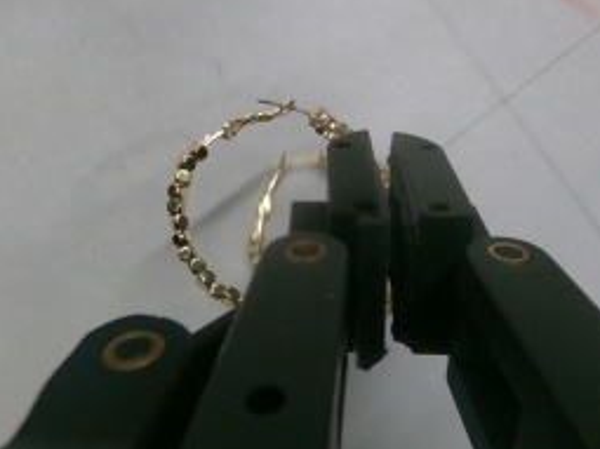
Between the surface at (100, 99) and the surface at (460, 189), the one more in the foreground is the surface at (460, 189).
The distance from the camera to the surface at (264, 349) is 6.2 centimetres.
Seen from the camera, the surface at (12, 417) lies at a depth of 11.4 centimetres.
